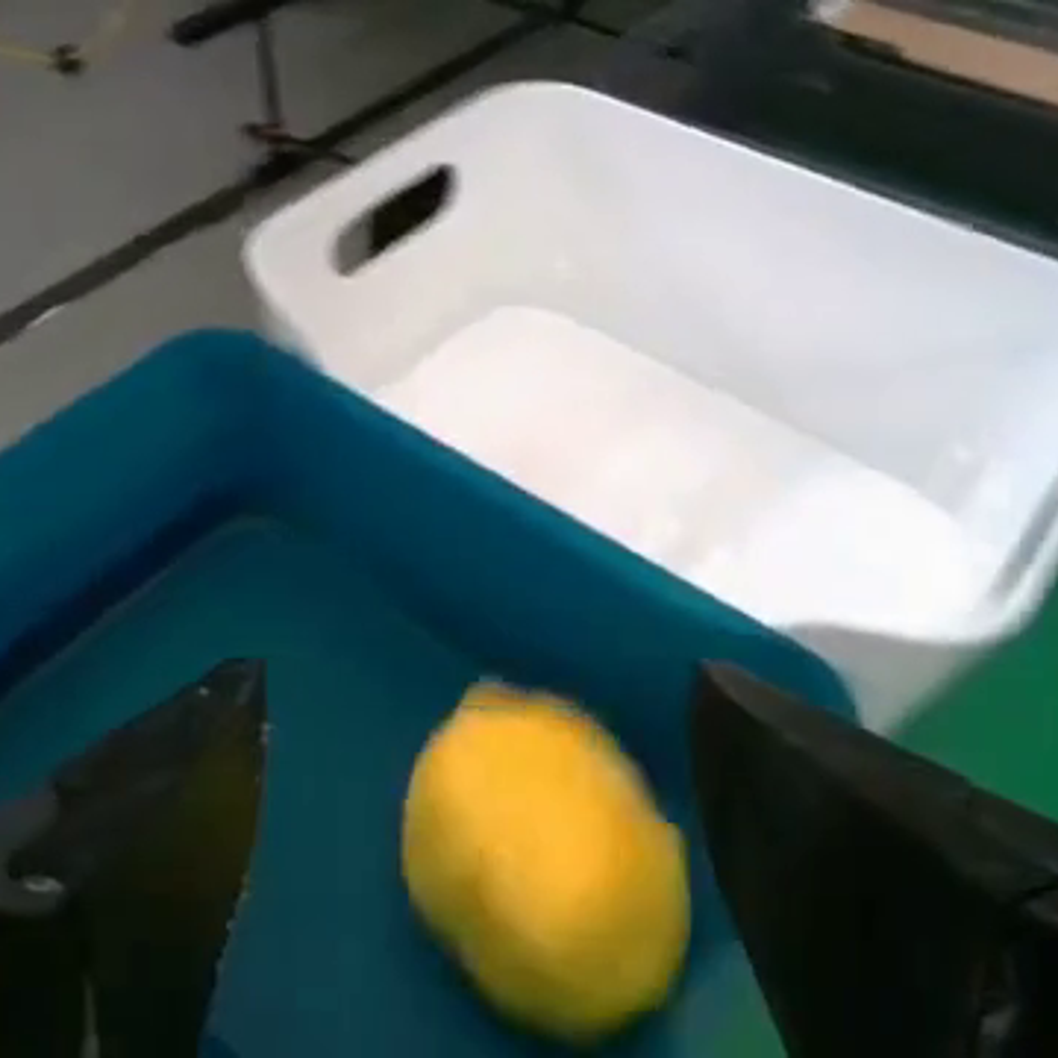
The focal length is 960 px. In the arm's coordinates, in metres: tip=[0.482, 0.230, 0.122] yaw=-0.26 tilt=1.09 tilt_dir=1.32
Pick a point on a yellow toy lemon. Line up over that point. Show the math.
Yellow toy lemon: pixel (548, 853)
Where the gripper would land: (454, 1021)
Error right in the image ≈ 0.019 m
Error up in the image ≈ 0.019 m
Image right, in the arm's axes = (cos(yaw), sin(yaw)) = (cos(-0.26), sin(-0.26)) = (0.966, -0.257)
Image up, in the arm's axes = (-sin(yaw), cos(yaw)) = (0.257, 0.966)
Move = error right × image right + error up × image up = 0.019 × (0.966, -0.257) + 0.019 × (0.257, 0.966) = (0.023, 0.013) m
Goal = tip + move = (0.482, 0.230) + (0.023, 0.013) = (0.505, 0.243) m
Distance to move = √(0.023² + 0.013²) = 0.026 m
Lined up to begin with (within 0.02 m)? 0.026 ≥ 0.02, so no
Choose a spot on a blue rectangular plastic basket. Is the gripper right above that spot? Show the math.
Blue rectangular plastic basket: pixel (80, 589)
Where the gripper would land: (454, 1021)
Error right in the image ≈ -0.097 m
Error up in the image ≈ 0.105 m
Image right, in the arm's axes = (cos(yaw), sin(yaw)) = (cos(-0.26), sin(-0.26)) = (0.966, -0.257)
Image up, in the arm's axes = (-sin(yaw), cos(yaw)) = (0.257, 0.966)
Move = error right × image right + error up × image up = -0.097 × (0.966, -0.257) + 0.105 × (0.257, 0.966) = (-0.067, 0.126) m
Goal = tip + move = (0.482, 0.230) + (-0.067, 0.126) = (0.415, 0.356) m
Distance to move = √((-0.067)² + 0.126²) = 0.143 m
Lined up (within 0.02 m)? 0.143 ≥ 0.02, so no
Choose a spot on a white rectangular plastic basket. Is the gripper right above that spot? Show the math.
White rectangular plastic basket: pixel (771, 383)
Where the gripper would land: (454, 1021)
Error right in the image ≈ 0.110 m
Error up in the image ≈ 0.182 m
Image right, in the arm's axes = (cos(yaw), sin(yaw)) = (cos(-0.26), sin(-0.26)) = (0.966, -0.257)
Image up, in the arm's axes = (-sin(yaw), cos(yaw)) = (0.257, 0.966)
Move = error right × image right + error up × image up = 0.110 × (0.966, -0.257) + 0.182 × (0.257, 0.966) = (0.153, 0.148) m
Goal = tip + move = (0.482, 0.230) + (0.153, 0.148) = (0.635, 0.378) m
Distance to move = √(0.153² + 0.148²) = 0.213 m
Lined up (within 0.02 m)? 0.213 ≥ 0.02, so no
